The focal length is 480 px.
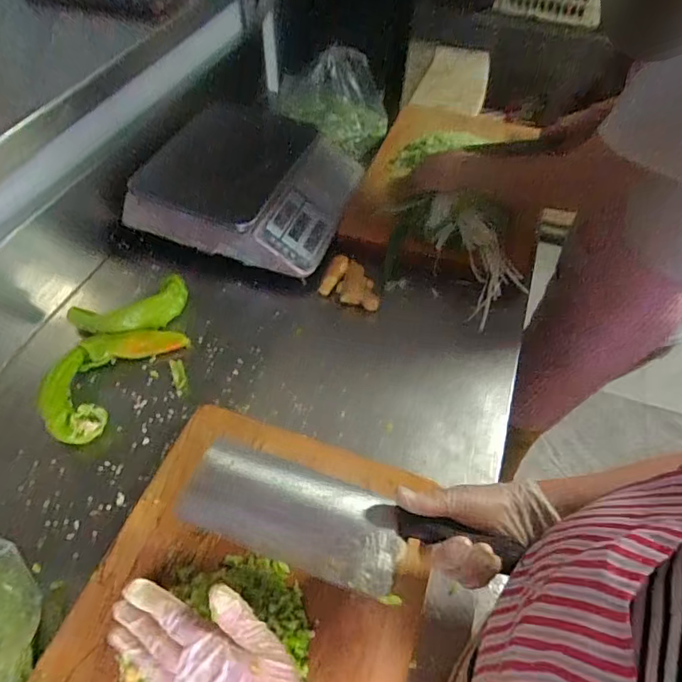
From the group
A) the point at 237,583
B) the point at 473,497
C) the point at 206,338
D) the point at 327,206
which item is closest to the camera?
the point at 473,497

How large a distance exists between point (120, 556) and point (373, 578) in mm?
299

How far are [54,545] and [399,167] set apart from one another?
0.89 meters

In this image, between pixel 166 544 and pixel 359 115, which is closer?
pixel 166 544

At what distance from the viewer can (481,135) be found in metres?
1.09

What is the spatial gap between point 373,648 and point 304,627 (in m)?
0.07

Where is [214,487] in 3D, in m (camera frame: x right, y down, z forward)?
(-0.150, 0.173, 0.567)

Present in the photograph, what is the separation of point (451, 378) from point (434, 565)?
13.61 inches

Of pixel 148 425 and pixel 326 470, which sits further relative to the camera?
pixel 148 425

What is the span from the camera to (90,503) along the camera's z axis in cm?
59.8

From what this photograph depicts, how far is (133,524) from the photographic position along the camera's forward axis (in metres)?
0.55

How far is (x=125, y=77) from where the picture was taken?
0.70m

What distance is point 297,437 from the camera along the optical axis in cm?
61.9

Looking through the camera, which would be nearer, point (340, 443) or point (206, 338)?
point (340, 443)

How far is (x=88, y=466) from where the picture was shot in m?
0.62

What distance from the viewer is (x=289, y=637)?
18.70 inches

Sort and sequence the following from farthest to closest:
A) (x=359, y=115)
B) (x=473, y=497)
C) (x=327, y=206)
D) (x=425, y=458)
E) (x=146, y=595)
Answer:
(x=359, y=115), (x=327, y=206), (x=425, y=458), (x=473, y=497), (x=146, y=595)

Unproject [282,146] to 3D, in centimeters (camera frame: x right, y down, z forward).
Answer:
(-9.7, -32.4, 79.5)

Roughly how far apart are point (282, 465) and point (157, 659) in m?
0.24

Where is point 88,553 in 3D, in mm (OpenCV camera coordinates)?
(-303, 255, 573)

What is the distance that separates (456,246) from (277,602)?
60.0cm

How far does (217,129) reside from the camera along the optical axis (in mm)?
799

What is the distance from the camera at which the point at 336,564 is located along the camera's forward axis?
424mm
